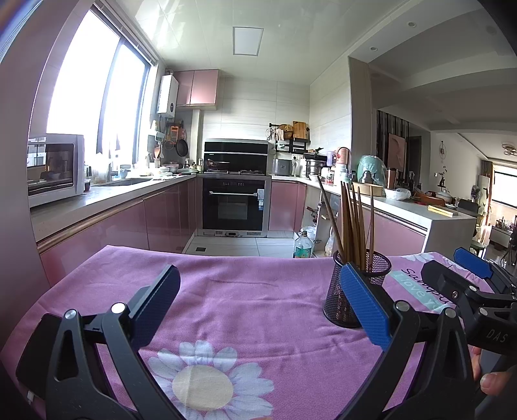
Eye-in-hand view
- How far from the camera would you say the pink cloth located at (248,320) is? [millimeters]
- 279 mm
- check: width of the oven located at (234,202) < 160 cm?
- yes
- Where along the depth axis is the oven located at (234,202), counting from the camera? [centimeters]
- 243.3 cm
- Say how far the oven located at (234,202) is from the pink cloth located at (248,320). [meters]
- 2.189 m
